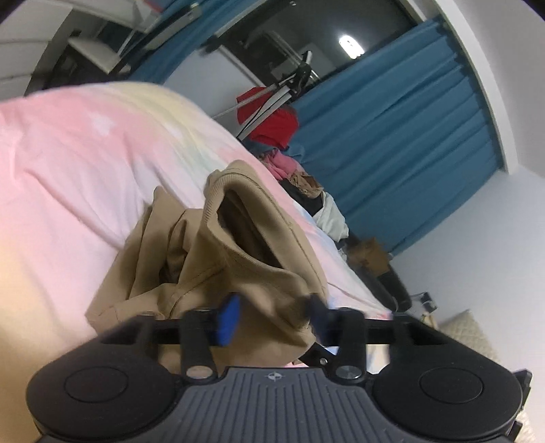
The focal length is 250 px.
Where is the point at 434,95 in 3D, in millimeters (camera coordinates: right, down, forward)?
(1246, -1107, 1471)

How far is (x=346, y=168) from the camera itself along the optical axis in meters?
1.80

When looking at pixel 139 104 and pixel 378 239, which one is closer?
pixel 139 104

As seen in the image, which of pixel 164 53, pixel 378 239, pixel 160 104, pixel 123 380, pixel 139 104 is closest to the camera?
pixel 123 380

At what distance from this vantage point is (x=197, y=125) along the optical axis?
535 millimetres

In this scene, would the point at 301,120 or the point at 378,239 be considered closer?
the point at 301,120

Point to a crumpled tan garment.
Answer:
(218,245)

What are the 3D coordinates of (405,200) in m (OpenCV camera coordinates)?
(1.097, -0.309, 1.930)

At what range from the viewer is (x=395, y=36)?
1349 millimetres

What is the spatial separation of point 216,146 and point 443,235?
2.14 m

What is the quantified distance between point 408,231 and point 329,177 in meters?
0.92

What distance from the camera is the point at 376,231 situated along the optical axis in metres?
2.08

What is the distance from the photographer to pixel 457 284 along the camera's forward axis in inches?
61.41

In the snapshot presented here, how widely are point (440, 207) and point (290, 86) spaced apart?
1.75 metres

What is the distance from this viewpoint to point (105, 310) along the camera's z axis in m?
0.14

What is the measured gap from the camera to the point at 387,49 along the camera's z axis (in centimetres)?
129.8

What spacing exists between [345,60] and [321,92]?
0.43 metres

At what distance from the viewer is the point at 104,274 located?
0.17m
